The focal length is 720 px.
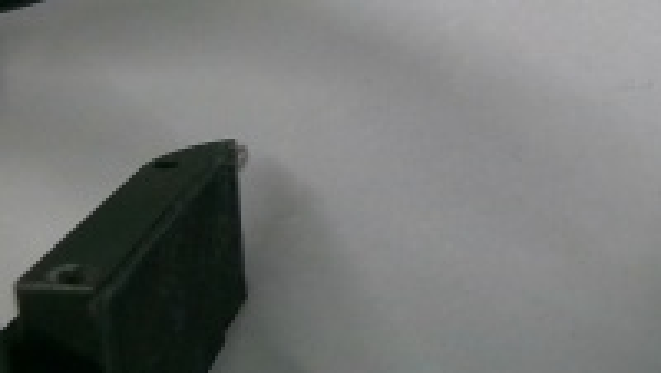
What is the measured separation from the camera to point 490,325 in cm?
9.9

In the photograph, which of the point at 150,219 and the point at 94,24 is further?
the point at 94,24

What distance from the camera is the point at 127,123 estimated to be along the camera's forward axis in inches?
4.76

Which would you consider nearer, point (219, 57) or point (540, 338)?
point (540, 338)

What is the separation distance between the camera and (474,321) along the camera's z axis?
0.100 meters

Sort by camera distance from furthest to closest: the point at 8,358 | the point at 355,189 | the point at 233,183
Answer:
the point at 355,189
the point at 233,183
the point at 8,358

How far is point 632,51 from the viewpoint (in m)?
0.115

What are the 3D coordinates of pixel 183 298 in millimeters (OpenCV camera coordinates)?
(-14, 11, 76)

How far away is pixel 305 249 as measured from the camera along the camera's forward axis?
10.8 centimetres

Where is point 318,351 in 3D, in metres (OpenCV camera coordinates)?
(-0.001, 0.022, 0.101)

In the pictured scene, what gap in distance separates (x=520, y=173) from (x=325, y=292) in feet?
0.113

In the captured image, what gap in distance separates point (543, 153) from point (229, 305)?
0.052 meters

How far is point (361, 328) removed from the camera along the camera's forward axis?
0.332 ft

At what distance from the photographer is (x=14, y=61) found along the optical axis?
129 millimetres

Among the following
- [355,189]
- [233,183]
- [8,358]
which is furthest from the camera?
[355,189]

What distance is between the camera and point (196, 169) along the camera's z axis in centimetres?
8.3

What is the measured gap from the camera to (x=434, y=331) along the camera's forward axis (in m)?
0.100

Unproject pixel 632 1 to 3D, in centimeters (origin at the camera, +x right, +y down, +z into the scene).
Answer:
(5.4, -3.3, 11.9)

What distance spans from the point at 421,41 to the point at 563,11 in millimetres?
26

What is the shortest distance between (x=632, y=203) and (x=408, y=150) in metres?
0.035

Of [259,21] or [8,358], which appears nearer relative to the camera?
[8,358]
